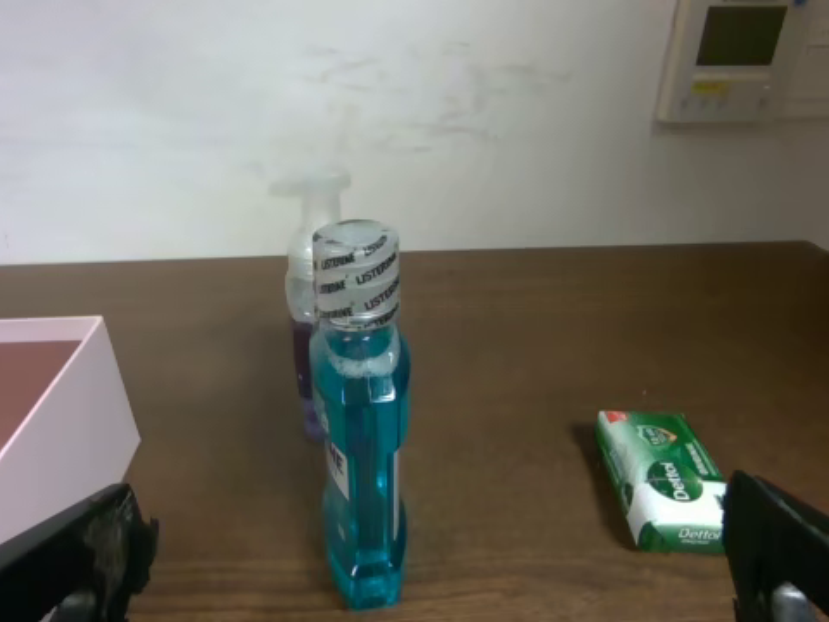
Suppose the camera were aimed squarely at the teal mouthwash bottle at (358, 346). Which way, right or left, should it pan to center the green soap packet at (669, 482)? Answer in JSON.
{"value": "right"}
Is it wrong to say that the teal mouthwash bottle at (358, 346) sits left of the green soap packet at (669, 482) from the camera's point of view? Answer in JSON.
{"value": "no"}
